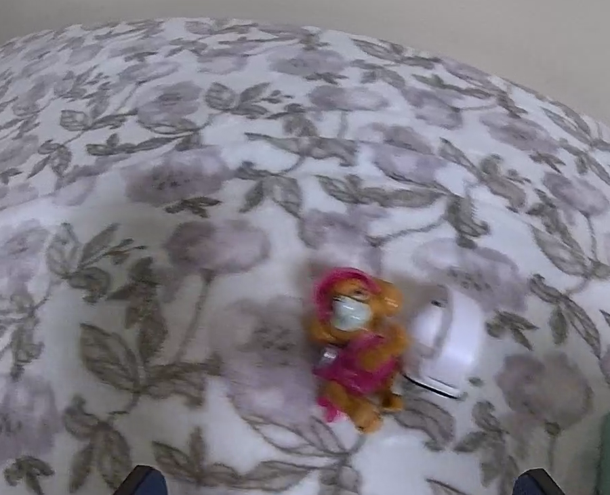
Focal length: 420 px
- the camera and the point at (428, 471) less than 80 mm apart?
= No
- the camera and the point at (564, 35) less than 200 mm apart?
= No
- the camera and the point at (202, 141) less than 100 mm apart?
= No
- the camera and the point at (169, 440) less than 240 mm apart?
= Yes
- the camera and the point at (151, 271) less than 400 mm apart?
= Yes
- the camera and the point at (464, 20) less than 700 mm apart?
= Yes
- Let me know the depth of the point at (230, 157). [mm]
= 291
- dist the point at (202, 141) to the point at (428, 471) (mm)?
= 276
